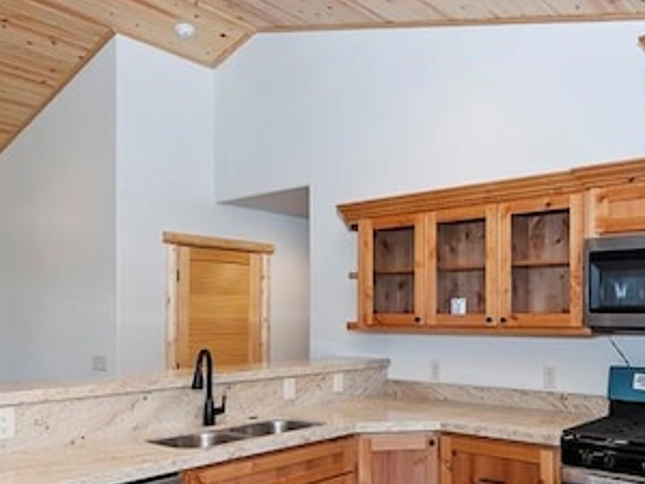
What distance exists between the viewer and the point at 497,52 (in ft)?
12.2

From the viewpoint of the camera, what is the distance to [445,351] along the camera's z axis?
3.79m

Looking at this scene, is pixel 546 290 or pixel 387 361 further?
pixel 387 361

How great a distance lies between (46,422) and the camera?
8.90 feet

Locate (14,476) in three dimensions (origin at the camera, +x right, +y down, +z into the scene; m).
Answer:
(-0.96, 0.76, 2.27)

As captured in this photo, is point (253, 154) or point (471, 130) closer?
point (471, 130)

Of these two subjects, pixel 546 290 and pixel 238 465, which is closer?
pixel 238 465

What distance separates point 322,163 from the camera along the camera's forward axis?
15.3ft

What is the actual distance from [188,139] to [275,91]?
0.81 m

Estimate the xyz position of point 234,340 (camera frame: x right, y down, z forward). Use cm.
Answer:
(-69, 83, 560)

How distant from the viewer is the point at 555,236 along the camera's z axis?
307 cm

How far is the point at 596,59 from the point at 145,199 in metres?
3.29

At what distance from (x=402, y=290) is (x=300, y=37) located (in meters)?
2.13

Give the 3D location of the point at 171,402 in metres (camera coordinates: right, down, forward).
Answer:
(-0.66, 0.74, 3.09)

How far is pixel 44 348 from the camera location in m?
5.57

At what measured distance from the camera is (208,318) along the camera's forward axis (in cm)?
541

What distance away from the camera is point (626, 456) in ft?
7.61

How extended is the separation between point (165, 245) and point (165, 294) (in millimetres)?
367

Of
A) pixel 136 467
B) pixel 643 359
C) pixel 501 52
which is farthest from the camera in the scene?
pixel 501 52

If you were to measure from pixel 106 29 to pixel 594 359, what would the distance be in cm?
396

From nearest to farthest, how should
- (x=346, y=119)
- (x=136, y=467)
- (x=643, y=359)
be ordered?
(x=136, y=467) < (x=643, y=359) < (x=346, y=119)

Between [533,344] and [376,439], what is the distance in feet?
3.29

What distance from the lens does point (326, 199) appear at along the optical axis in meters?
4.59
